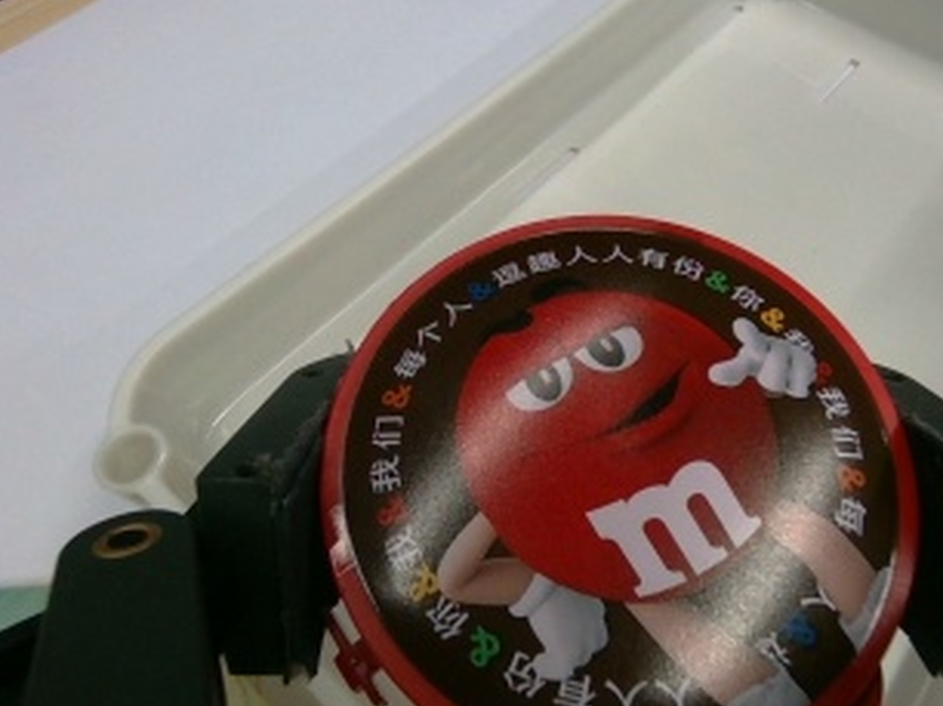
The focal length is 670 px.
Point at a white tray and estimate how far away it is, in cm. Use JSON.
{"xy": [895, 131], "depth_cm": 25.9}
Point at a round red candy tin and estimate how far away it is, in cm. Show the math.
Location: (620, 513)
Endpoints: (324, 472), (910, 466)
Size in the image = √((910 − 324)² + (472 − 466)²) = 586 px
Physical size ≈ 6.6 cm
Distance from the camera = focal length × physical size / size in the image = 670 × 6.6 / 586 = 7.5 cm
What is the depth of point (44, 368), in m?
0.207
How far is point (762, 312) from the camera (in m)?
0.084
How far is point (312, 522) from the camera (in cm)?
7.5
